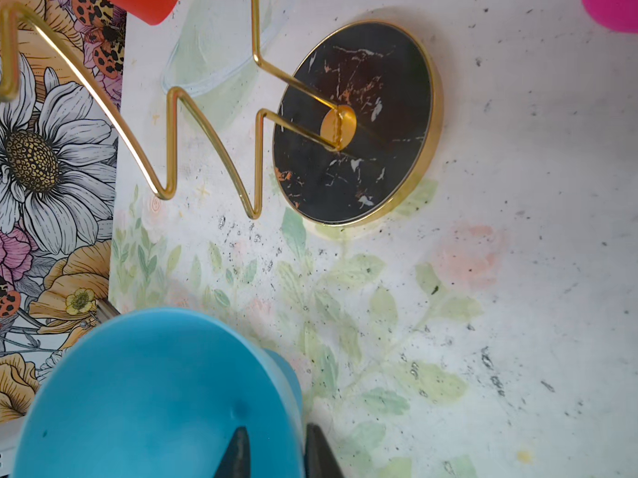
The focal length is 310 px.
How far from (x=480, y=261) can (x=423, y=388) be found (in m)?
0.102

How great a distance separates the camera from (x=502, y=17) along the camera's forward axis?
23.6cm

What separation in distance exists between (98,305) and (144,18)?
66.5 centimetres

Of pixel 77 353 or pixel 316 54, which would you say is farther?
pixel 316 54

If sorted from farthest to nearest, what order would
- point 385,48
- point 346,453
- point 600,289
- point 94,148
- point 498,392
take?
1. point 94,148
2. point 346,453
3. point 385,48
4. point 498,392
5. point 600,289

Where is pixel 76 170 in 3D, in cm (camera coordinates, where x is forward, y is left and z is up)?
(58.6, 50.0, 13.1)

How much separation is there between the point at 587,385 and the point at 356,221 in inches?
6.79

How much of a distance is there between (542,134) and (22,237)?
0.777 m

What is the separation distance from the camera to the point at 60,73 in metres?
0.542

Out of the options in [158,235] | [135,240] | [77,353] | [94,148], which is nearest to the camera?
[77,353]

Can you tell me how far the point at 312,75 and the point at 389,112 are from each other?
8.8 cm

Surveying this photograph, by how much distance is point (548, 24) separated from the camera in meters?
0.223

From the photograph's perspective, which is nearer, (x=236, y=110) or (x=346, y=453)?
(x=346, y=453)

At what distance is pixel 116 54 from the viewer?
613 millimetres

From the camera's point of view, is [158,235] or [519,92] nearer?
[519,92]

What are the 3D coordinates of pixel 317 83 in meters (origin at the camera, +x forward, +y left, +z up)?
(0.293, 0.005, 0.129)

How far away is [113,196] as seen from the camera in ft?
2.142

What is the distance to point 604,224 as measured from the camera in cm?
20.3

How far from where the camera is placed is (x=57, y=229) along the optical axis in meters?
0.573

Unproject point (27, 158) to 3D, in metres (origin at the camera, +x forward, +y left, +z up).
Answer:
(0.520, 0.542, 0.142)

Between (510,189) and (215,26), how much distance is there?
39.4cm

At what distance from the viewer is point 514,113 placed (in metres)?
0.229

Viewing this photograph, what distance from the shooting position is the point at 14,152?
1.650 feet
